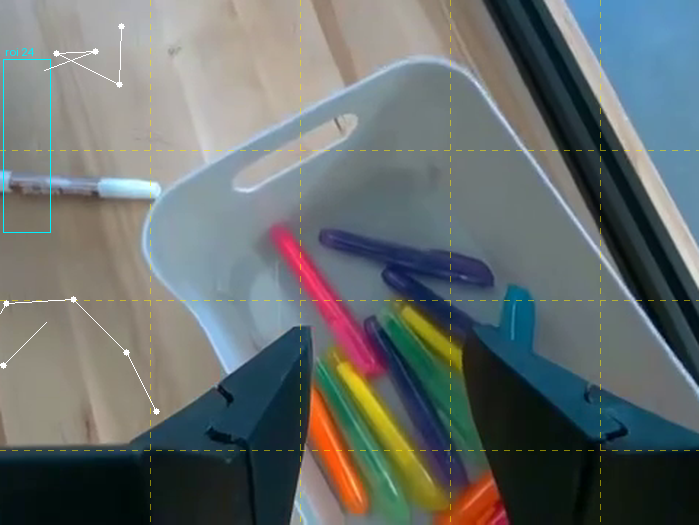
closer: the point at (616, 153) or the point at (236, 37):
the point at (616, 153)
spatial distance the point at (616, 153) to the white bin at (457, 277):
3.9 inches
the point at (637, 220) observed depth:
8.9 inches
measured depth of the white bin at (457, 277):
9.0 inches
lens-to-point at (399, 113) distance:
8.6 inches
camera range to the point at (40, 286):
9.6 inches
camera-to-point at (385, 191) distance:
9.7 inches
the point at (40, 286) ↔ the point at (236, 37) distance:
6.9 inches
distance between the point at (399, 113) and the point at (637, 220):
4.9 inches
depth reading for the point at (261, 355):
3.5 inches
